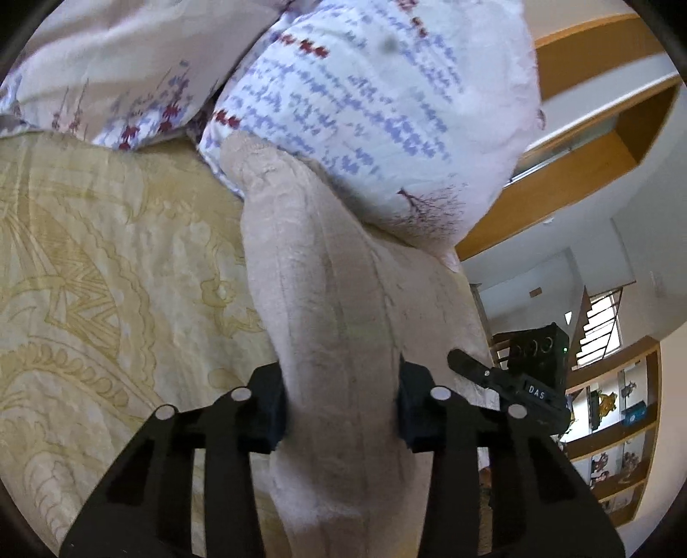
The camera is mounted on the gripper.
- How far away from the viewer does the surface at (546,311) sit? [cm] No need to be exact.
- The depth is 367 cm.
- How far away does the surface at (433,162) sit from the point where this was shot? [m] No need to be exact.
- Approximately 0.21 m.
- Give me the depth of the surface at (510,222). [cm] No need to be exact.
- About 140 cm from the camera.
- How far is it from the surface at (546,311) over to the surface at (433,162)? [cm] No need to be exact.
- I get 502 cm.
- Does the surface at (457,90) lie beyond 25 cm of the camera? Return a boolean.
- False
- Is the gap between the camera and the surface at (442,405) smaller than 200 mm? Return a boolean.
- True
